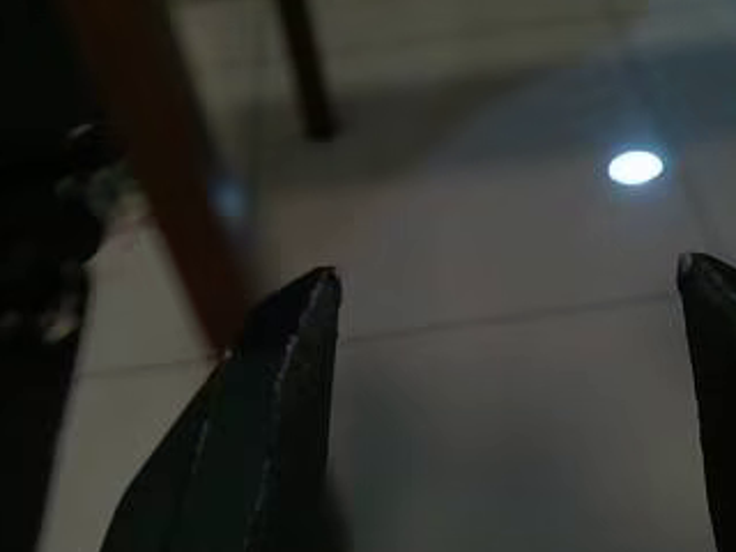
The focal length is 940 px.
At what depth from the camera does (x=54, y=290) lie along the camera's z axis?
1039mm

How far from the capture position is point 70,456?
99.8 cm

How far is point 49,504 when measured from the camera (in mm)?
965

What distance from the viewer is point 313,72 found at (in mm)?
1184

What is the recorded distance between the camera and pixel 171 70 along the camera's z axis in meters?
0.457

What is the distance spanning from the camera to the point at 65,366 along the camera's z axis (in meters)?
1.063

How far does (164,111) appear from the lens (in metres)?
0.471

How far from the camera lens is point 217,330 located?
0.618 meters

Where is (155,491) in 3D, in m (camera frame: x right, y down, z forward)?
(-0.017, 0.017, 0.080)

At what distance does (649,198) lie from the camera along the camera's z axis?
109.1 cm
